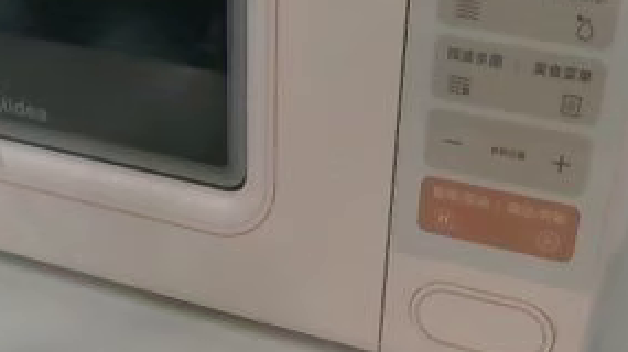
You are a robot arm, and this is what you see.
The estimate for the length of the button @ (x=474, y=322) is 5.6 centimeters.
